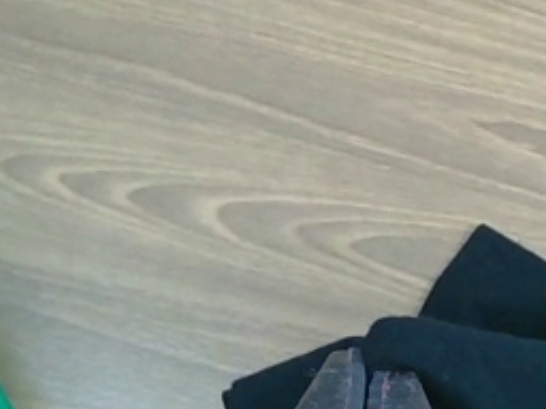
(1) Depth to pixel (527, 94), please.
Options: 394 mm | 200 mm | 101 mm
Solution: 394 mm
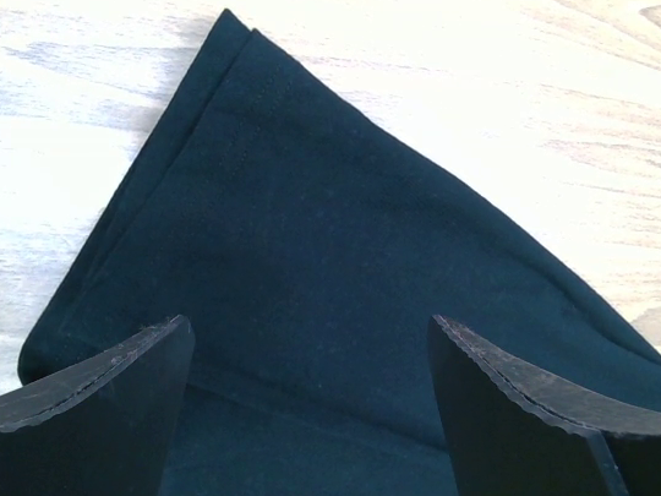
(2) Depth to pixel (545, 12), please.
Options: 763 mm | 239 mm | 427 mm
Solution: 239 mm
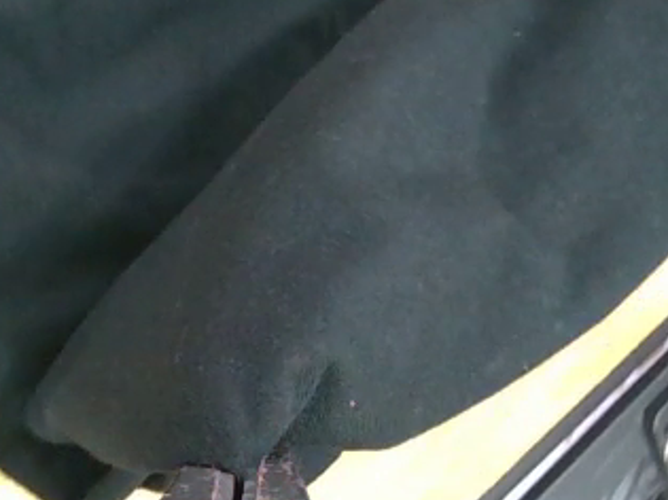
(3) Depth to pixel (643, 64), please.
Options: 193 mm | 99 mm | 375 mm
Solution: 193 mm
